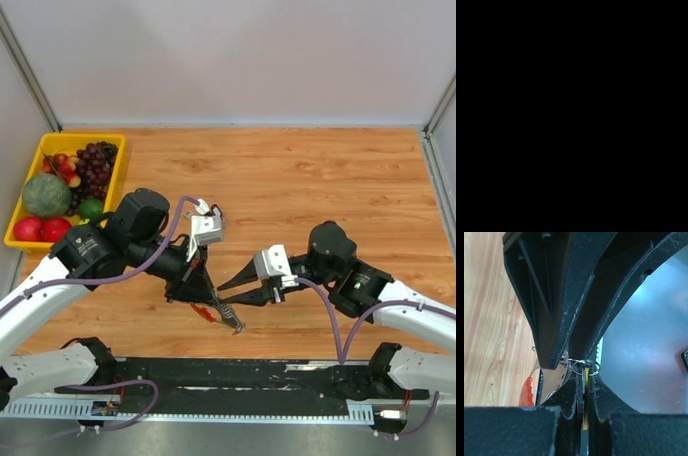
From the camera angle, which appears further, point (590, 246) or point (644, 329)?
point (644, 329)

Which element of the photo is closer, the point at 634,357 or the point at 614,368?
the point at 614,368

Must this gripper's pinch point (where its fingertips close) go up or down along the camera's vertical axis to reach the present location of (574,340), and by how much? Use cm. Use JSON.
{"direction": "up", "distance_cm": 2.1}

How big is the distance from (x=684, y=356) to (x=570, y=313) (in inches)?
21.78

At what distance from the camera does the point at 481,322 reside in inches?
14.42

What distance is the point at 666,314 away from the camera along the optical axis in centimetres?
56.5

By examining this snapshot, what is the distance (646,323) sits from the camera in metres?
0.528

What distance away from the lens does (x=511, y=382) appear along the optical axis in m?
0.373

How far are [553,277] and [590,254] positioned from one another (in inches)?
1.21

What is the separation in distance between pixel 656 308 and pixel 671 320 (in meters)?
0.065

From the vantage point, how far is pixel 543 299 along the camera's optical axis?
11.8 centimetres

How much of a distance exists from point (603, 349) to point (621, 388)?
0.335ft

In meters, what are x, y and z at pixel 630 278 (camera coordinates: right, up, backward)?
(0.032, 0.039, -0.118)

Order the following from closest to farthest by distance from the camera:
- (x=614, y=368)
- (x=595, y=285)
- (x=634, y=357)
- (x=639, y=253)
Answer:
1. (x=639, y=253)
2. (x=595, y=285)
3. (x=614, y=368)
4. (x=634, y=357)

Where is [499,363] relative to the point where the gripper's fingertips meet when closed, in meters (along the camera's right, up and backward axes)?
(-0.144, -0.017, -0.220)

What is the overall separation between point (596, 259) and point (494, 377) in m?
0.325

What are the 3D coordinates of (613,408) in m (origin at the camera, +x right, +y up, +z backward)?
(0.015, -0.025, -0.076)

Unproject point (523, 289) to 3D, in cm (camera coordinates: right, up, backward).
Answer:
(-3.4, 3.5, -13.4)

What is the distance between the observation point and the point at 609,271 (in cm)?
12.3

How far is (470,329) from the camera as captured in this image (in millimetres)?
357

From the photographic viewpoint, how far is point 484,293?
0.375 metres

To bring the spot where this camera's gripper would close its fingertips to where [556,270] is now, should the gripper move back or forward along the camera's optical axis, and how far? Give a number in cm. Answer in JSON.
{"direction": "back", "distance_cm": 3.8}

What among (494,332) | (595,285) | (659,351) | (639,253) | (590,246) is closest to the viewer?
(590,246)

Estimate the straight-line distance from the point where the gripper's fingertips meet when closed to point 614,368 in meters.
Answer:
0.330

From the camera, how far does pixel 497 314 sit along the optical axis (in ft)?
1.244

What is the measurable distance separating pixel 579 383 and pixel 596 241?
2.70 inches

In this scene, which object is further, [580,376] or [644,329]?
[644,329]
